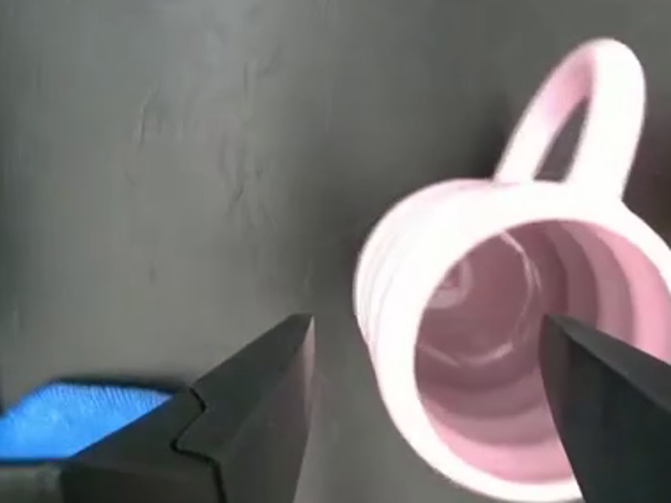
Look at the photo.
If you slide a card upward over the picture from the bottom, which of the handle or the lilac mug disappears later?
The handle

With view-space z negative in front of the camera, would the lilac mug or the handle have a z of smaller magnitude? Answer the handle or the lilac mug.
The handle

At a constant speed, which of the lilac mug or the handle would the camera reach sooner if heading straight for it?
The handle

